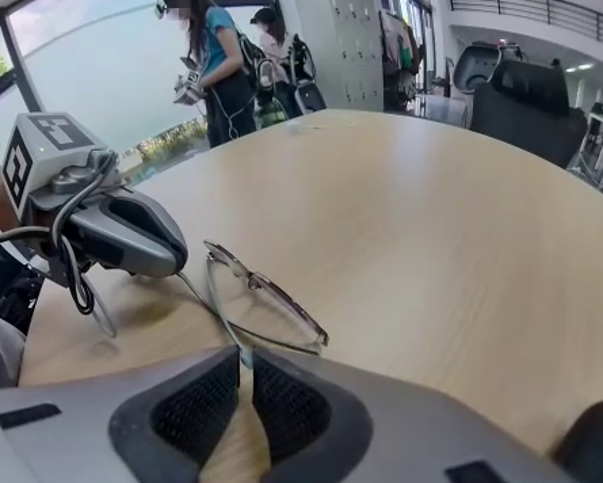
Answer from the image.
From the look of it, point (380, 87) is 227.3 cm from the camera.
From the look of it, point (58, 216) is 8.2 cm from the camera.
From the look of it, point (390, 364) is 11.6 cm from the camera.
From the look of it, point (149, 210) is 15.8 cm from the camera.
From the look of it, point (148, 338) is 13.1 cm from the camera.
From the look of it, point (213, 153) is 50.6 cm from the camera.
